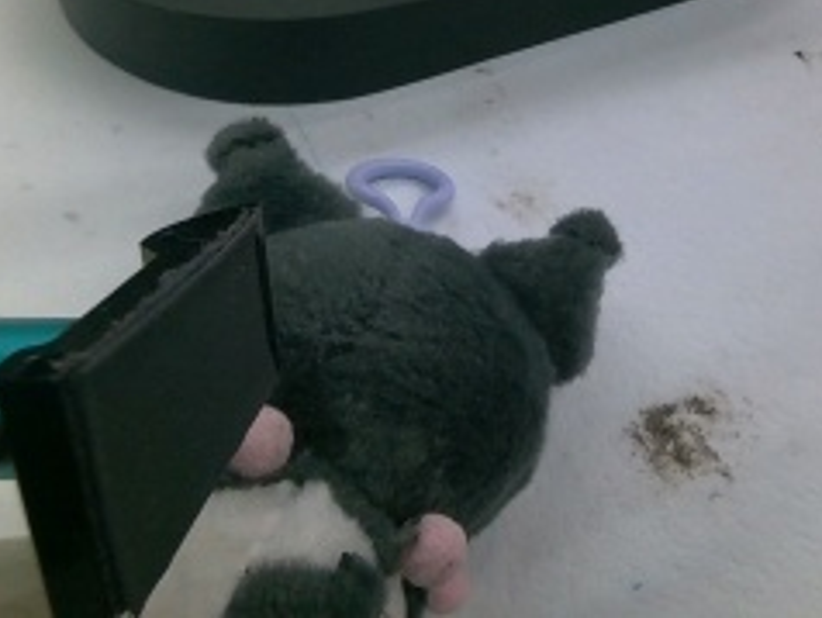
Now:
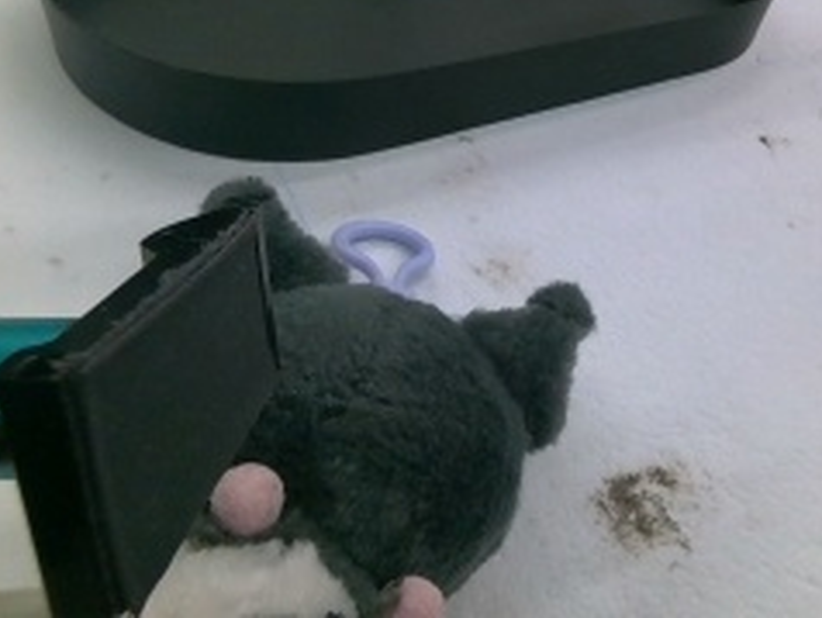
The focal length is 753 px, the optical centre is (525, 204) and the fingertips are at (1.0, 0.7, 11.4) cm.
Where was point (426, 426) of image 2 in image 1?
[440, 360]
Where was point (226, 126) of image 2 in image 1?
[235, 70]
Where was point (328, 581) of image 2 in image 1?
[343, 521]
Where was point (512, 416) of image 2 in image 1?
[535, 347]
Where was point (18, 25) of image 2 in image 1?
out of view
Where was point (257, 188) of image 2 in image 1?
[261, 131]
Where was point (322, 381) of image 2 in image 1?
[328, 318]
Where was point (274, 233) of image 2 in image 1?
[282, 173]
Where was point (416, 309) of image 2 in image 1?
[428, 241]
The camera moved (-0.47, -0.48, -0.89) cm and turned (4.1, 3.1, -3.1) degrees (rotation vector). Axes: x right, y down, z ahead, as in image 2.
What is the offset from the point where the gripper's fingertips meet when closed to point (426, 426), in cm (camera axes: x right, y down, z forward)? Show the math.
Match in image 1: (440, 360)
Lens distortion: small
Corrected for the turn = (440, 360) rotated by (-4.1, -3.1, 3.1) degrees = (387, 413)
Shift in x = 387 - 426 = -39 px
Pixels from centre = 387 - 525 = -138 px
Depth = (focal length * move right - pixels from centre * move ahead) / shift = (753 * (-0.47) - (-138) * (-0.89)) / (-39) = (-353.91 - 122.82) / (-39) = -476.73 / (-39) = 12.2 cm
Right of the camera = (x - centre x) * depth / focal length = (426 - 525) * 12.2 / 753 = -1.6 cm
Down from the camera = (y - centre y) * depth / focal length = (426 - 204) * 12.2 / 753 = 3.6 cm
Offset = (right, down, depth) - fingertips = (-1.6, 3.6, 12.2) - (1.0, 0.7, 11.4) = (-2.6, 2.9, 0.8) cm
Is that point where the fingertips would close? no
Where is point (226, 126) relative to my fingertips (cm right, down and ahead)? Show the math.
Match in image 1: (235, 70)
Lens distortion: small
Corrected for the turn = (235, 70) rotated by (-4.1, -3.1, 3.1) degrees = (197, 106)
Shift in x = 197 - 226 = -29 px
Pixels from centre = 197 - 525 = -328 px
Depth = (focal length * move right - pixels from centre * move ahead) / shift = (753 * (-0.47) - (-328) * (-0.89)) / (-29) = (-353.91 - 291.92) / (-29) = -645.83 / (-29) = 22.3 cm
Right of the camera = (x - centre x) * depth / focal length = (226 - 525) * 22.3 / 753 = -8.9 cm
Down from the camera = (y - centre y) * depth / focal length = (126 - 204) * 22.3 / 753 = -2.3 cm
Offset = (right, down, depth) - fingertips = (-8.9, -2.3, 22.3) - (1.0, 0.7, 11.4) = (-9.9, -3.0, 10.9) cm
Is that point where the fingertips would close? no
